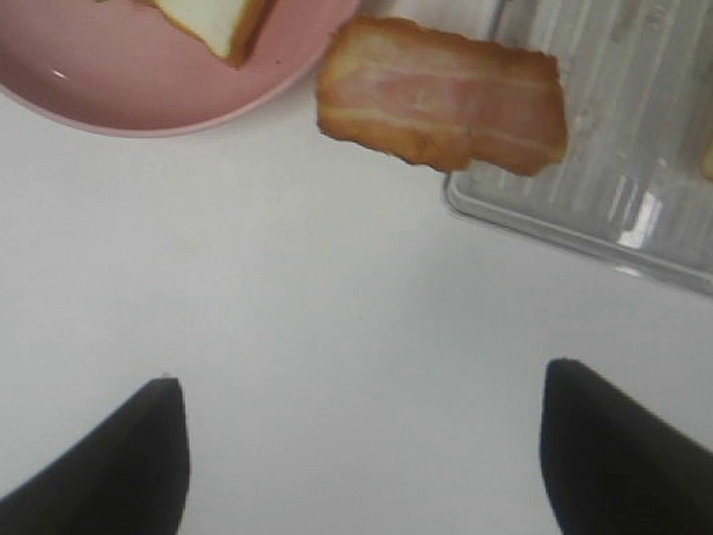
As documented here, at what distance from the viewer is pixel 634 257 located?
0.294 metres

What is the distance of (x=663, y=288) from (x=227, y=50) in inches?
8.11

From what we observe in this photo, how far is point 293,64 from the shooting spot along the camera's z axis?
10.81 inches

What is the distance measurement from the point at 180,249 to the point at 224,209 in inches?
1.07

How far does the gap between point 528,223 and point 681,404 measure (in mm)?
101

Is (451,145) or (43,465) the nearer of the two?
(451,145)

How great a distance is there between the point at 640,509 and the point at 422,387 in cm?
22.3

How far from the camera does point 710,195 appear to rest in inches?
11.37

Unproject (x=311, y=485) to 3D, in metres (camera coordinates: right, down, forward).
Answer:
(-0.020, 0.099, 0.318)

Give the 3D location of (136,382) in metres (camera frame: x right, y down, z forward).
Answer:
(-0.101, 0.052, 0.318)

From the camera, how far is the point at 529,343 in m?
0.302

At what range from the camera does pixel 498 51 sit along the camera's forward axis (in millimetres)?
239

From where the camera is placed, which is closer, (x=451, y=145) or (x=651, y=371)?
(x=451, y=145)

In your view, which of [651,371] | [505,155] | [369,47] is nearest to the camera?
[369,47]

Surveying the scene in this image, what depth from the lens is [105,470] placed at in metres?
0.088

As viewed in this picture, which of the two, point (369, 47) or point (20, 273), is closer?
point (369, 47)

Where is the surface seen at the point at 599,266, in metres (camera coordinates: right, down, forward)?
(0.103, -0.001, 0.296)

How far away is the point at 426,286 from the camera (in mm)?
303

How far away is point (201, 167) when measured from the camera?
303 millimetres

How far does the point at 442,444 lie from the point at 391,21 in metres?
0.184

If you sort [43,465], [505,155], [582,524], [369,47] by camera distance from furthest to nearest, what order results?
1. [43,465]
2. [505,155]
3. [369,47]
4. [582,524]

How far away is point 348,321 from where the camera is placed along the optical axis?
1.008ft

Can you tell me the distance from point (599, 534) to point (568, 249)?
0.684 ft
